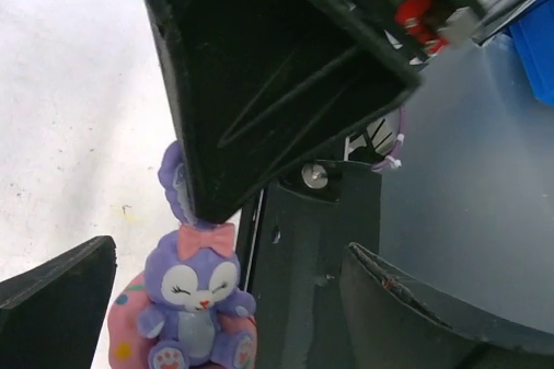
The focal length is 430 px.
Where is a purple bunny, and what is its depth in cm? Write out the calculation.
Location: (193, 267)
Edge pixels: (145, 310), (244, 292)
Apparent size = sqrt((244 - 145)**2 + (310 - 292)**2) = 101 px
Physical size ~ 4.0 cm
Depth = focal length * physical size / apparent size = 430 * 4.0 / 101 = 17.0 cm
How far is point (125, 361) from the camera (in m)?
0.16
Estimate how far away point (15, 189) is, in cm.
35.1
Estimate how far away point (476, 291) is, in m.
0.49
